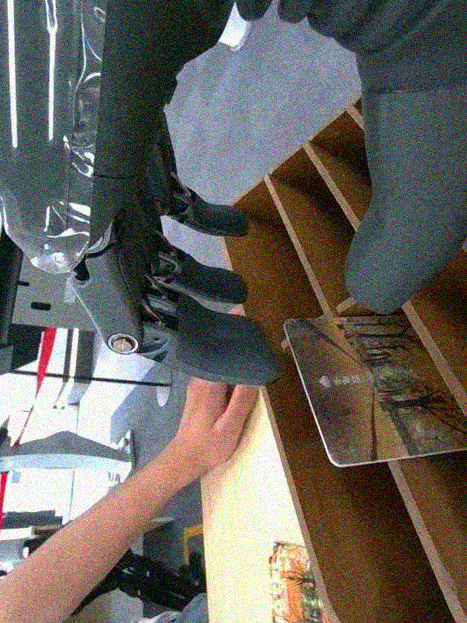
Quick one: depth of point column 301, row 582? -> 30.4 centimetres.
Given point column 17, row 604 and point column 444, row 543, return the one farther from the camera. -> Point column 17, row 604.
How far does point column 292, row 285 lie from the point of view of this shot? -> 20.6 centimetres.
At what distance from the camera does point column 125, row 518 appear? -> 43.0 centimetres.
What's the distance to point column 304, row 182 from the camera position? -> 21.0 centimetres.
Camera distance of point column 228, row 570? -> 39.1 centimetres.
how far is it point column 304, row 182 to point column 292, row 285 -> 5.3 centimetres.
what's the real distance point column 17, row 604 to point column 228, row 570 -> 24.0 centimetres.
